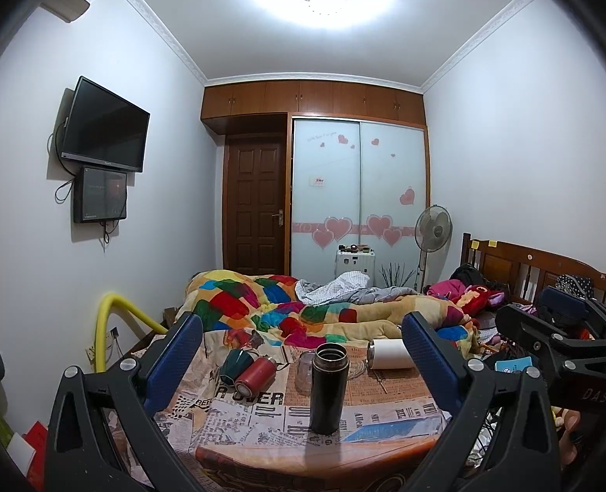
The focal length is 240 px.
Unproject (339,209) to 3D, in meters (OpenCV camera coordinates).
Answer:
(0.371, -0.376, 2.425)

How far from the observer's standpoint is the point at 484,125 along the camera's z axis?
126.2 centimetres

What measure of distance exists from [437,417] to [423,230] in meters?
1.773

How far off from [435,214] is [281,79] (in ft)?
6.950

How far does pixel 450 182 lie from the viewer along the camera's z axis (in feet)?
6.284

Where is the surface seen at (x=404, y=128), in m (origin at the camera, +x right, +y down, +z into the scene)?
(1.133, -1.310, 2.268)

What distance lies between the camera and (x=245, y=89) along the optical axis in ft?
7.226

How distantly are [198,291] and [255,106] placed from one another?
209.6 cm

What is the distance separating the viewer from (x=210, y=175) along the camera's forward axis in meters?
2.808

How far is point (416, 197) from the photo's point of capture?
2370mm

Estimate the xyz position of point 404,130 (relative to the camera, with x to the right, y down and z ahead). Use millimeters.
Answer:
(1131, -1290, 2270)

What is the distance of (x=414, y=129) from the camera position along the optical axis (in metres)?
2.262

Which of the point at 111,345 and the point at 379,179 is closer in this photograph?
the point at 111,345

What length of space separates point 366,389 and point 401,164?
2.387 meters

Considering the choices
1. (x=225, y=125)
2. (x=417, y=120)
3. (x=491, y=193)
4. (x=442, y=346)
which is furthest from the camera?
(x=225, y=125)

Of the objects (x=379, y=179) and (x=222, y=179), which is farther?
(x=222, y=179)

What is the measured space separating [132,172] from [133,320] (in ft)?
3.301

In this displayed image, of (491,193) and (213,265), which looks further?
(213,265)

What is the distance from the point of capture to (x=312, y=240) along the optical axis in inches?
97.35

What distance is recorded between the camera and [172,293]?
1.921 meters

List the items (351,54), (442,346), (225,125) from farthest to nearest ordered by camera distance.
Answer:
(225,125) → (351,54) → (442,346)

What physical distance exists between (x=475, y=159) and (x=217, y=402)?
217.6 cm

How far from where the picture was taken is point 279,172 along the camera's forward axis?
2.972 meters
